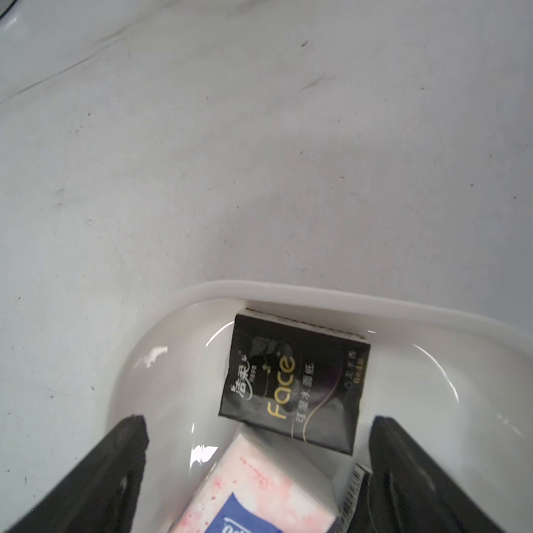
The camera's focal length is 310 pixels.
My fingers reach the pink-white packet at (x=258, y=493) once I move 0.1cm left, 5.4cm down and 1.3cm forward.
